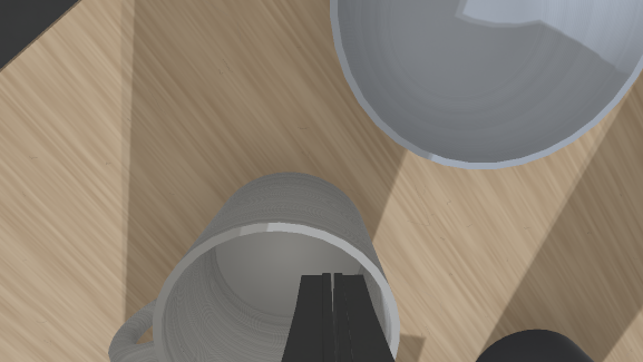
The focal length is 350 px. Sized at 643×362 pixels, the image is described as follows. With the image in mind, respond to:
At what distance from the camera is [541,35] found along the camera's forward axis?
0.170m

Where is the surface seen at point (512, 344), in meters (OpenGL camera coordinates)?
(0.114, -0.098, -0.210)

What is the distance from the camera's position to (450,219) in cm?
19.7

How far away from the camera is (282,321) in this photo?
19.8cm

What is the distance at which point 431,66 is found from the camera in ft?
0.569

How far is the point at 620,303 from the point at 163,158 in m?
0.281

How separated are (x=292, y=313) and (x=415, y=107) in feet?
0.437

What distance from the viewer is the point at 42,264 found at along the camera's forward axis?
197mm

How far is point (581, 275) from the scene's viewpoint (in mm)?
208

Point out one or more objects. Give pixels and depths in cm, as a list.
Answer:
- mug [253,284]: 19.9 cm
- bowl [493,62]: 17.4 cm

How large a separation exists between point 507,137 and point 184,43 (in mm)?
160

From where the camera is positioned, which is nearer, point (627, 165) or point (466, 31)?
point (466, 31)

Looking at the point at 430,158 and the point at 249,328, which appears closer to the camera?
the point at 430,158

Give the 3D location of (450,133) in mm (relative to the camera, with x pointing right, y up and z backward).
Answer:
(62, 23, -168)

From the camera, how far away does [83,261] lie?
7.78 inches

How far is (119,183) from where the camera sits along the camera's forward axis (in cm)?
18.7

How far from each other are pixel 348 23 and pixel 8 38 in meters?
0.961
